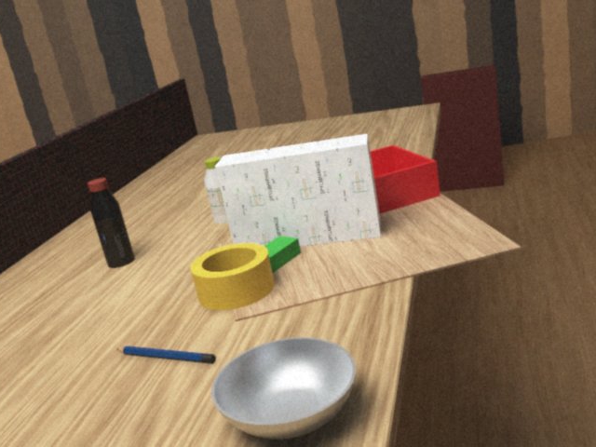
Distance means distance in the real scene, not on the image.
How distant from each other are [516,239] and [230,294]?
1.708m

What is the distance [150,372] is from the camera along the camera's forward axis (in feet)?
2.394

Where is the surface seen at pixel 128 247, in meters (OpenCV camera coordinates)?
(-0.280, 0.039, 1.059)

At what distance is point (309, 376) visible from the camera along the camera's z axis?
0.649 meters

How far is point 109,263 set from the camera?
105.5 centimetres

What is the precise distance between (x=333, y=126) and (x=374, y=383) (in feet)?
3.878

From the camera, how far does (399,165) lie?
119.3 centimetres

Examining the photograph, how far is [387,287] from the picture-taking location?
822 millimetres

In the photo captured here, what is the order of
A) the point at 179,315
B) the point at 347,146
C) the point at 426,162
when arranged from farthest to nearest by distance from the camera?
the point at 426,162
the point at 347,146
the point at 179,315

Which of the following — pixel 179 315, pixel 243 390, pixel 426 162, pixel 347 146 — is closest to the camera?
pixel 243 390

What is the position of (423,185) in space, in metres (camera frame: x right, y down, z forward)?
(0.207, -0.062, 1.070)

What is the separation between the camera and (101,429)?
64.4 cm

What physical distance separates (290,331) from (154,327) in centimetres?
19.2

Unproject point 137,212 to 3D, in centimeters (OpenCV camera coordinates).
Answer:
(-33.3, -2.2, 132.5)

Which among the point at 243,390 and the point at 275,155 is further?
the point at 275,155

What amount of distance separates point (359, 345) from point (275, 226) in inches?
12.59

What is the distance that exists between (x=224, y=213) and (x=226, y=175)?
209 mm

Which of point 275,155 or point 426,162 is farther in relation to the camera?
point 426,162

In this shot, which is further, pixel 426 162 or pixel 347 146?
pixel 426 162

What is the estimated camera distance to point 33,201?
122.6cm

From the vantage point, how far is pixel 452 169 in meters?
2.848

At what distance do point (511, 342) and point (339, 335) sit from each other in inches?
44.72

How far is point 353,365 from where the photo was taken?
59.8 centimetres
